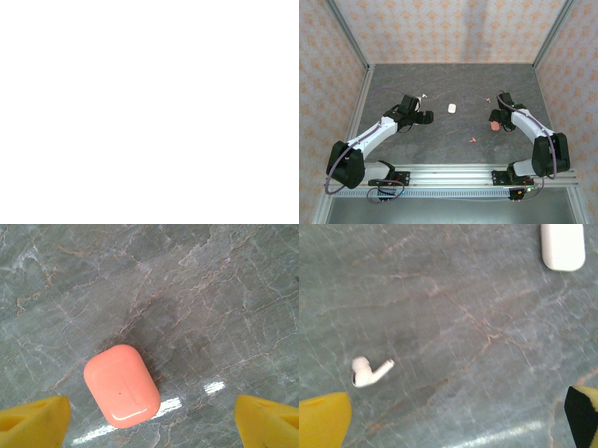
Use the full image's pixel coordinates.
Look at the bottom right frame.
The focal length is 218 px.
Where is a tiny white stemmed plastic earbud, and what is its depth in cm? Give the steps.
Location: (368, 372)
Edge pixels: (352, 372), (388, 372)
Span in the image = 388 - 352 = 36 px
Real span ≈ 2.7 cm
Depth = focal length × real span / span in the image = 218 × 2.7 / 36 = 16.4 cm
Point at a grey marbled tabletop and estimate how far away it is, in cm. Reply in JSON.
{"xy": [462, 294], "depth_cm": 20.2}
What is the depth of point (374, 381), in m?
0.17
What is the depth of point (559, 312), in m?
0.22
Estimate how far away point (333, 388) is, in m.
0.17
